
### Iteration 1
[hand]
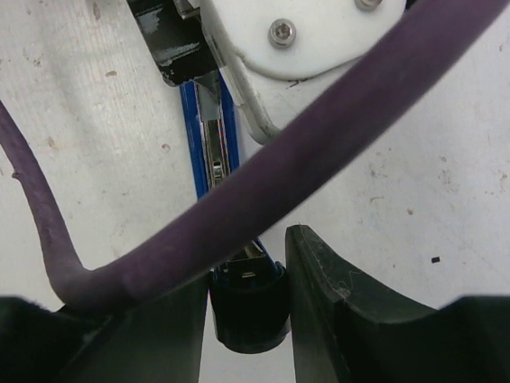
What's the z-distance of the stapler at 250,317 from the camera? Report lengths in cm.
12.0 cm from the camera.
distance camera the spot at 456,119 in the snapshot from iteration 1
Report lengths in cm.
Approximately 28.1 cm.
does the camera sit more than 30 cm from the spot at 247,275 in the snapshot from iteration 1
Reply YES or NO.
NO

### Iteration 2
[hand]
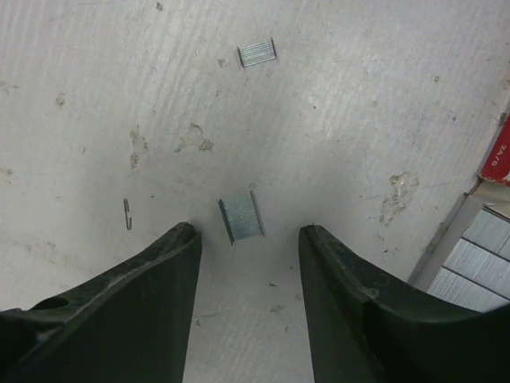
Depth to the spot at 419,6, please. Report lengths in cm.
Looks like 13.5 cm.
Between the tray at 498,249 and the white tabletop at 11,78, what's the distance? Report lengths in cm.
Close to 19.2 cm.
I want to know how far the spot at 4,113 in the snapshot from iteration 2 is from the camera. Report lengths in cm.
That's 14.7 cm.
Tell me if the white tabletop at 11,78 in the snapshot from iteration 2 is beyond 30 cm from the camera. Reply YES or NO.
NO

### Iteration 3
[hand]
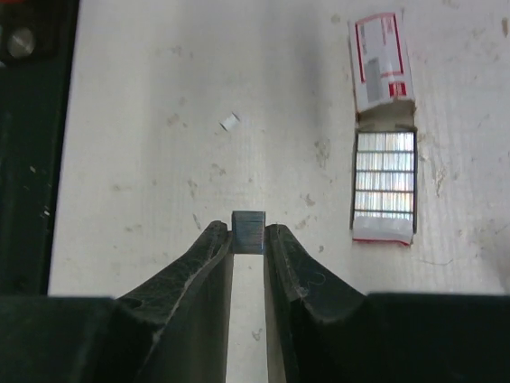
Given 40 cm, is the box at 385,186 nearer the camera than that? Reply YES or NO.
YES
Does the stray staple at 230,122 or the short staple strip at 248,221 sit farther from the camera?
The stray staple, I'd say.
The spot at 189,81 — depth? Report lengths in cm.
Around 31.5 cm.
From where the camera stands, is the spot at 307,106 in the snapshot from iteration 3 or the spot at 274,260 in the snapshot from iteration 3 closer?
The closer one is the spot at 274,260 in the snapshot from iteration 3.
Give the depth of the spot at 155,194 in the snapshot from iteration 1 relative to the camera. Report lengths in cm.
28.5 cm or so.
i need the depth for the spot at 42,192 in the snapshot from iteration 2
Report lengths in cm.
About 15.3 cm from the camera.
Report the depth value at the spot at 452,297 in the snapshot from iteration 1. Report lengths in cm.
Somewhere near 30.3 cm.
